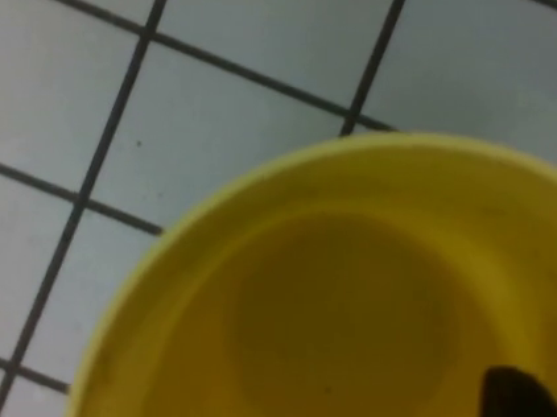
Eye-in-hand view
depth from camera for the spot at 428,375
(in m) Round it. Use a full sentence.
Relative to the camera, the spot at 428,375 sits at a depth of 0.18 m.
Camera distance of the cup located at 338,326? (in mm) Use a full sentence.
The cup located at 338,326 lies at roughly 181 mm from the camera.
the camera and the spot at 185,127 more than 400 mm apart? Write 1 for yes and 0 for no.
0
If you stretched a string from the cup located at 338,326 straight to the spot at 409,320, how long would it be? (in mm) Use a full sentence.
A string stretched from the cup located at 338,326 to the spot at 409,320 would measure 16 mm.
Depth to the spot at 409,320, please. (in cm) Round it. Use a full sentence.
In camera coordinates, the spot at 409,320 has a depth of 18 cm.
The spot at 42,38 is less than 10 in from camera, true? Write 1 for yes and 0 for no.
1
